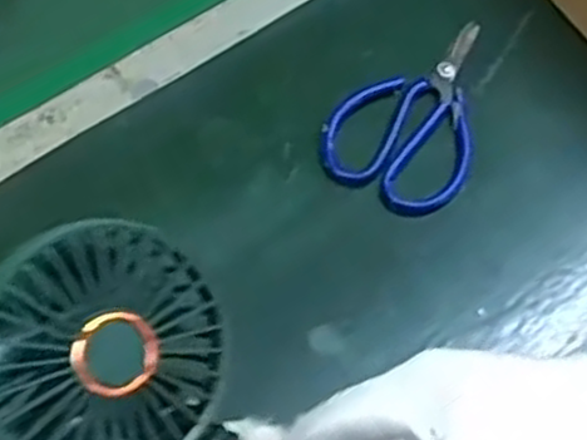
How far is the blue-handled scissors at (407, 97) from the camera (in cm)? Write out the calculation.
Edge pixels: (478, 23), (333, 180)
Physical size across the view ≈ 12.1 cm
Size in the image = sqrt((478 - 333)^2 + (180 - 23)^2) = 214 px
Focal length ≈ 910 px
Depth = focal length * physical size / size in the image = 910 * 12.1 / 214 = 51.5 cm
